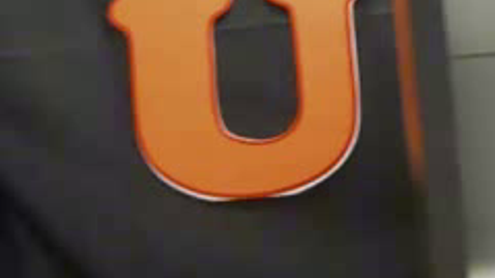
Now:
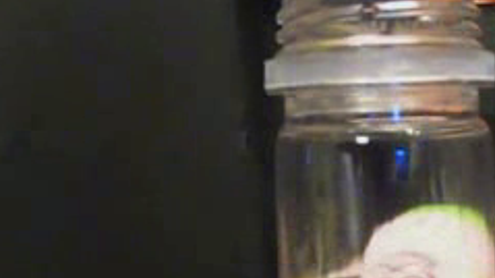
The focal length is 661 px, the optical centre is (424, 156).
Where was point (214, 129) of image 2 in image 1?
out of view
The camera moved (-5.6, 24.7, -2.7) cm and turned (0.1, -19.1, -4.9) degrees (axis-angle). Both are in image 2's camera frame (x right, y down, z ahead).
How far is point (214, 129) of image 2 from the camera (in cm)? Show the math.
Match in image 1: out of view, so can't triangulate
Depth by eye: about 81.9 cm
